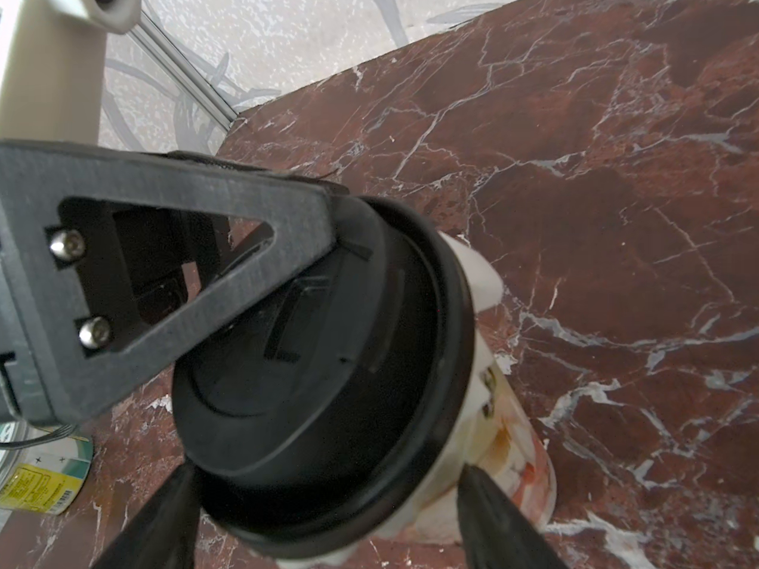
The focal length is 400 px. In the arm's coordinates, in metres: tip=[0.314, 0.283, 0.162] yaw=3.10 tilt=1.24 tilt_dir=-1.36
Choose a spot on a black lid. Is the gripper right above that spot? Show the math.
Black lid: at (317, 397)
Spot straight below the gripper: (328, 482)
Gap right in the picture ≈ 0.013 m (measured in the arm's xy plane; from this camera angle, the point appears left of the landing spot)
Gap up in the picture ≈ 0.010 m
Picture right, in the arm's axes = (cos(yaw), sin(yaw)) = (cos(3.10), sin(3.10)) = (-0.999, 0.042)
Picture up, in the arm's axes = (-sin(yaw), cos(yaw)) = (-0.042, -0.999)
Move = gap right * picture right + gap up * picture up = 0.013 * (-0.999, 0.042) + 0.010 * (-0.042, -0.999) = (-0.013, -0.009) m
Goal = tip + move = (0.314, 0.283) + (-0.013, -0.009) = (0.301, 0.274) m
Length of the move = sqrt((-0.013)^2 + (-0.009)^2) = 0.016 m
Lined up (within 0.02 m)? 0.016 < 0.02, so yes
